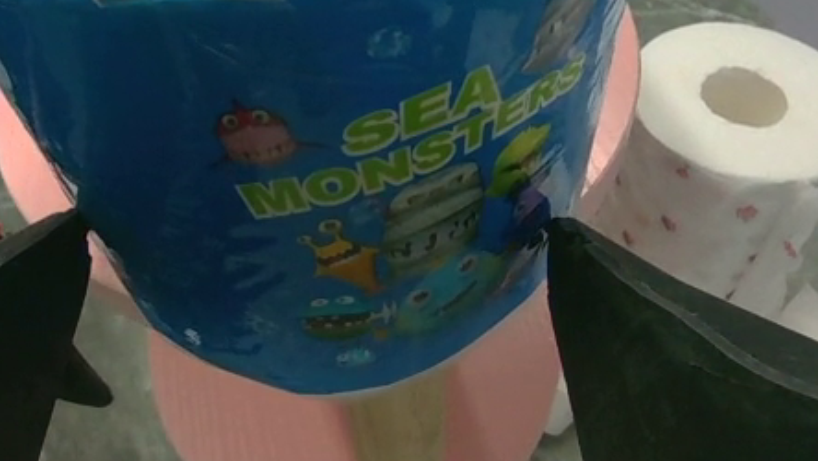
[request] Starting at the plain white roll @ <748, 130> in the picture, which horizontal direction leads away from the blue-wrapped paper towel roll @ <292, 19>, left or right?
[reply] Right
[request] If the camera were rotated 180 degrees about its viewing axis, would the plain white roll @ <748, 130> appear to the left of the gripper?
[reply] Yes
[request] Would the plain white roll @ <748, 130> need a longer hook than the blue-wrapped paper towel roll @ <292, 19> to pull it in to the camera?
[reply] Yes
